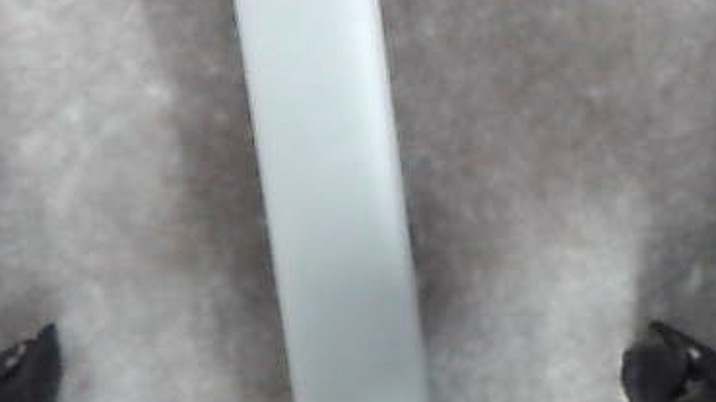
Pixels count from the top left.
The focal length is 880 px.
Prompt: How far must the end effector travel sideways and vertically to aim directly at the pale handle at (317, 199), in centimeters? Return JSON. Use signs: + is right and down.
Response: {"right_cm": -0.5, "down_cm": -2.7}

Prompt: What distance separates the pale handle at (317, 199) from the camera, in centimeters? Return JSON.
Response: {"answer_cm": 12.1}

